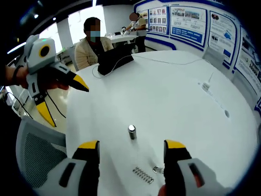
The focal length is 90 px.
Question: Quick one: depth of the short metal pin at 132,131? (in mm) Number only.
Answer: 157

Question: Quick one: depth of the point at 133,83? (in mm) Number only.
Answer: 340

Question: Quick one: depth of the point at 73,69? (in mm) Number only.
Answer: 2491

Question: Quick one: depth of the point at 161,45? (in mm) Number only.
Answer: 2394

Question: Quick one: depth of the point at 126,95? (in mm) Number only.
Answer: 298

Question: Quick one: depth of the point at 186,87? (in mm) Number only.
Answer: 308

